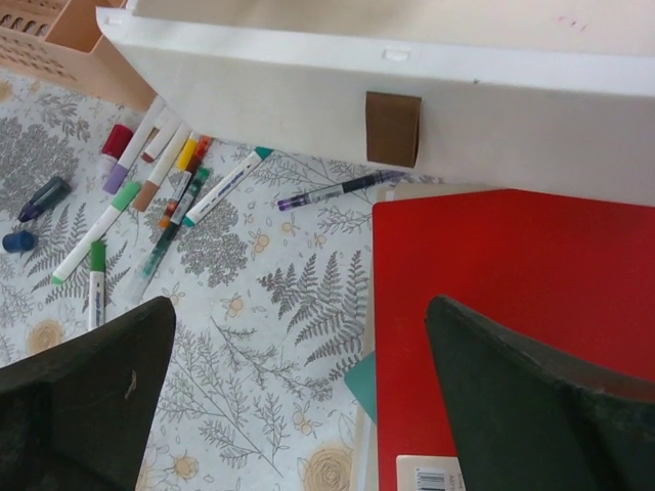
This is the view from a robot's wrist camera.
The distance from the camera to the surface at (551, 119) is 153mm.
Looking through the camera, the surface at (106, 225) is about 417mm away.
The camera sees the surface at (199, 150) at a depth of 421mm.
